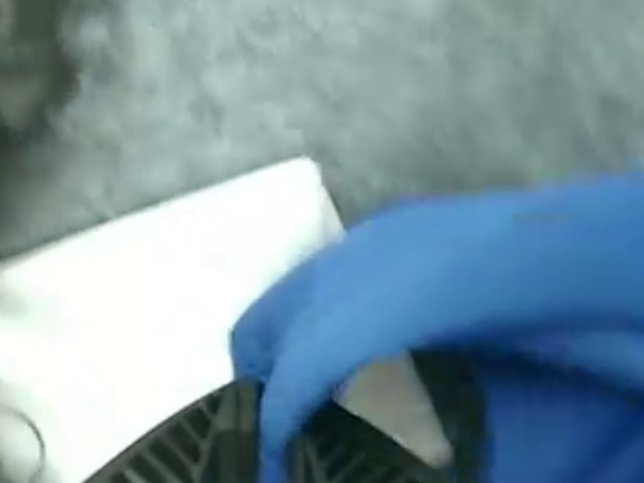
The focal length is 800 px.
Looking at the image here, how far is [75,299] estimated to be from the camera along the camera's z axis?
0.421 ft

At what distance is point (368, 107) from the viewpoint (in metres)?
0.142

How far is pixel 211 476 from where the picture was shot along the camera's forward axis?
10.5 centimetres

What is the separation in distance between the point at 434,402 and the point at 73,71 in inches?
3.30

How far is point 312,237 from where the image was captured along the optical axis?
0.427 ft

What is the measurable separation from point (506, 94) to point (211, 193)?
0.055 meters

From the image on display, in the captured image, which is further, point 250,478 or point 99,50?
point 99,50

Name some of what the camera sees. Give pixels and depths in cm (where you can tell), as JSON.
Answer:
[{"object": "blue shirt", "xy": [581, 306]}, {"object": "white garment", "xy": [87, 360], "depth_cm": 12.8}]

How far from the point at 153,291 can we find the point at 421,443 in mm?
51

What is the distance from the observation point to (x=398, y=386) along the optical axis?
0.438ft

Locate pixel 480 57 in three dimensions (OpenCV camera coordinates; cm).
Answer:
(2.8, -3.2, 14.2)

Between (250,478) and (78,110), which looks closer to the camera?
(250,478)

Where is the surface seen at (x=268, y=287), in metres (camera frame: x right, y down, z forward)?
(-0.009, 0.007, 0.129)

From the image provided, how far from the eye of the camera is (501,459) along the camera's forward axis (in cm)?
13.4

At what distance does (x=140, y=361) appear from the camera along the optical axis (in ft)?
0.422

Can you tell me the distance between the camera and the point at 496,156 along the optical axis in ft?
0.470
